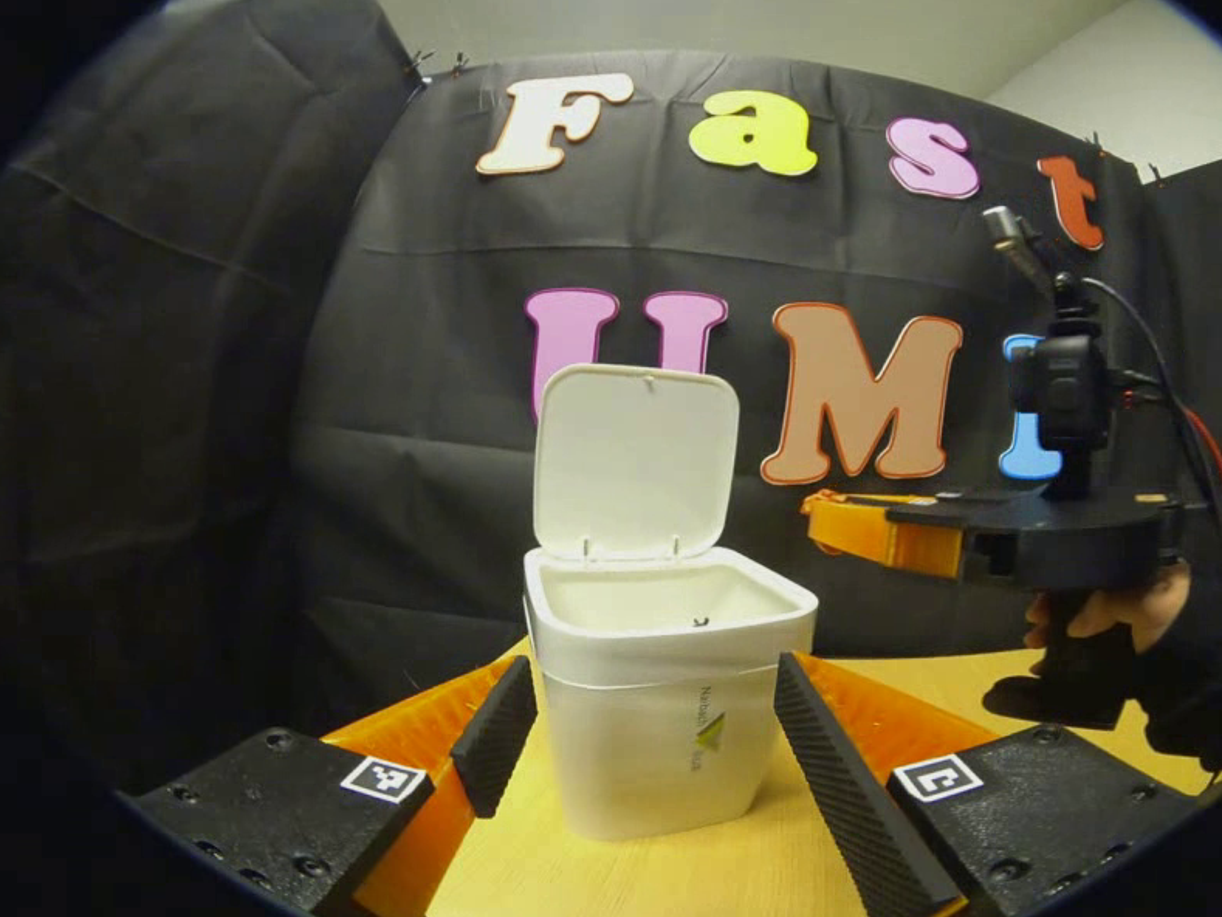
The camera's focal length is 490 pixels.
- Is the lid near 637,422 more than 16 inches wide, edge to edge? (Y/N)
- N.
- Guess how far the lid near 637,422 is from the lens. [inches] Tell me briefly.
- The depth is 17.2 inches.
